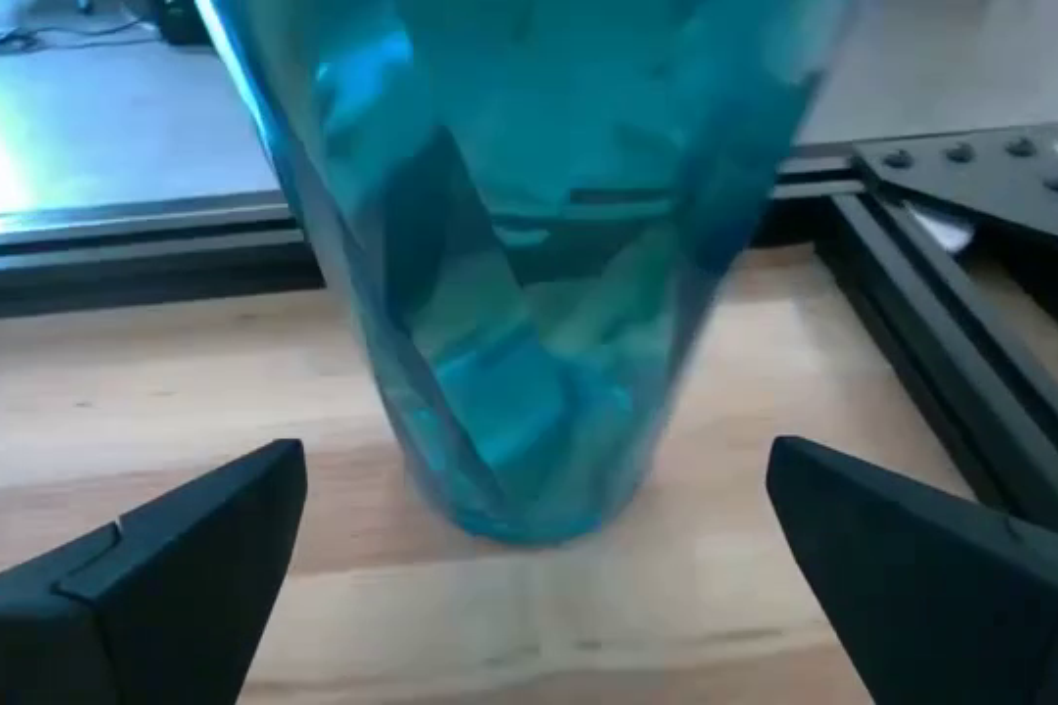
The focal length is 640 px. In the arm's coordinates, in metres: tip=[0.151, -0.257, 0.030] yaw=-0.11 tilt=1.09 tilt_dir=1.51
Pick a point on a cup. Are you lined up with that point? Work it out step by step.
Cup: pixel (526, 257)
Where the gripper would land if it went straight down: (550, 462)
Error right in the image ~ -0.001 m
Error up in the image ~ 0.004 m
Image right, in the arm's axes = (cos(yaw), sin(yaw)) = (cos(-0.11), sin(-0.11)) = (0.994, -0.110)
Image up, in the arm's axes = (-sin(yaw), cos(yaw)) = (0.110, 0.994)
Move = error right * image right + error up * image up = -0.001 * (0.994, -0.110) + 0.004 * (0.110, 0.994) = (-0.001, 0.004) m
Goal = tip + move = (0.151, -0.257) + (-0.001, 0.004) = (0.150, -0.253) m
Length of the move = sqrt((-0.001)**2 + 0.004**2) = 0.004 m
Lined up (within 0.02 m)? 0.004 < 0.02, so yes
